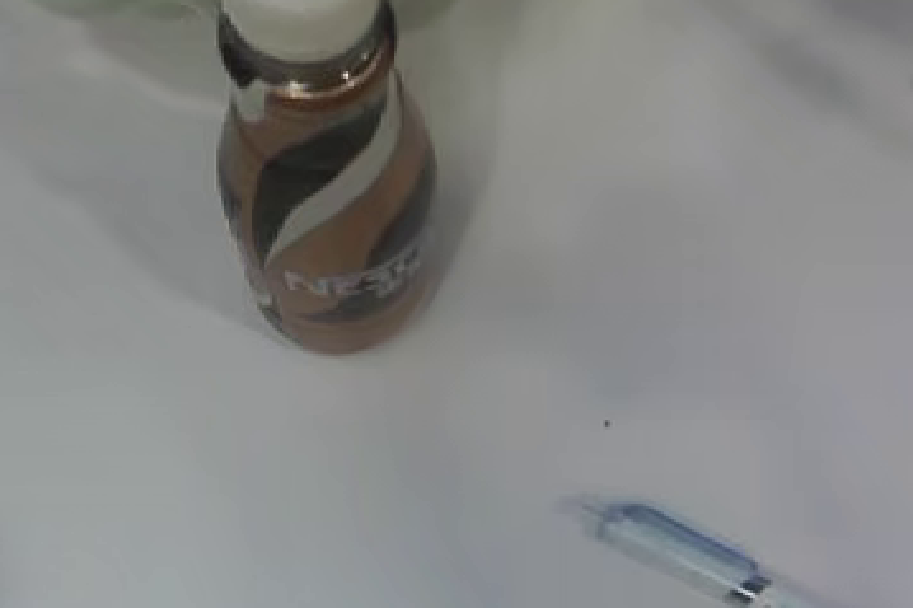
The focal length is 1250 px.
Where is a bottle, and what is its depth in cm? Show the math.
Location: (329, 174)
Edge pixels: (222, 138), (403, 89)
Size in pixels = √((403 − 222)² + (138 − 89)²) = 188 px
Actual size ≈ 4.5 cm
Depth = focal length × actual size / size in pixels = 1250 × 4.5 / 188 = 29.9 cm
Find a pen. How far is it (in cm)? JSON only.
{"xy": [644, 532], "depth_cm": 37.9}
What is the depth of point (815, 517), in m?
0.390
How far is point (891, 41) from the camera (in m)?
0.435
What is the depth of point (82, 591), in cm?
36.6
